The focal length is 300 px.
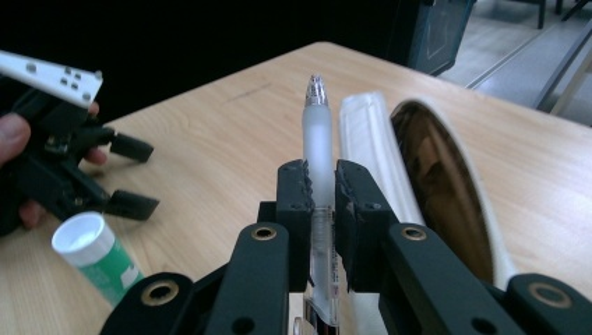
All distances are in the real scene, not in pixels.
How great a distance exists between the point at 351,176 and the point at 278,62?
50.1cm

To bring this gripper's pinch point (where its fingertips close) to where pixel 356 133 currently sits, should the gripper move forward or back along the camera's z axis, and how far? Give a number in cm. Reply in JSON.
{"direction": "forward", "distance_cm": 9.2}

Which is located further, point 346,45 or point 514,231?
point 346,45

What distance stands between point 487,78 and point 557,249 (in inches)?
78.82

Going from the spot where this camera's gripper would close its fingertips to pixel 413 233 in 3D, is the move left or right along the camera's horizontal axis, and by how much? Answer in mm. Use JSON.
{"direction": "right", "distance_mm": 19}

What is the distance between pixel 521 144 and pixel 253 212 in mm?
321

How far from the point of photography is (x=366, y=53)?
137.4cm

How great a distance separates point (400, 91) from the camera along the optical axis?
45.8cm

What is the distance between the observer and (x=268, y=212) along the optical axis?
0.084 m

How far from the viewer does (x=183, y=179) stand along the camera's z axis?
0.328 m

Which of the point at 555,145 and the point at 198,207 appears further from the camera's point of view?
the point at 555,145

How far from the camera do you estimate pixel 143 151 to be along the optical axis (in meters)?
0.338

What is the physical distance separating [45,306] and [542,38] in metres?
3.222

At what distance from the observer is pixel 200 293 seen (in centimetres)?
6.2

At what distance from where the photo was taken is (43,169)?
223 millimetres

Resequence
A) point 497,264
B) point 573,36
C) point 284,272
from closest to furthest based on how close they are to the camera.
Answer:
point 284,272 < point 497,264 < point 573,36

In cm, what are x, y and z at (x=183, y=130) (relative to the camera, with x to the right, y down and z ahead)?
(-14.6, -4.8, 39.8)

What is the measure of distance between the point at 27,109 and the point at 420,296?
0.272 m

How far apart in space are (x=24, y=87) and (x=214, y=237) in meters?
0.176

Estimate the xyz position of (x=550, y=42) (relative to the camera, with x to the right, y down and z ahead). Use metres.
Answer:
(1.951, -0.952, 2.302)

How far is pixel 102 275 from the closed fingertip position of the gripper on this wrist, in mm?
142

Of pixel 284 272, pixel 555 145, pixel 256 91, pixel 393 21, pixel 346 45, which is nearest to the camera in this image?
pixel 284 272

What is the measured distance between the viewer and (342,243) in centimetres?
8.6

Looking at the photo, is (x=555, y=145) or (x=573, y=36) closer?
(x=555, y=145)

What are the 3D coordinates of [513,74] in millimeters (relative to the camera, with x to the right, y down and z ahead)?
(1387, -589, 1917)

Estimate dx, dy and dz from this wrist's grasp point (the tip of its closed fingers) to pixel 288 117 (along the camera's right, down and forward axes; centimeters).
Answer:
(-1.8, -7.3, 30.0)

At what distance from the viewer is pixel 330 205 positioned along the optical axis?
0.316 feet
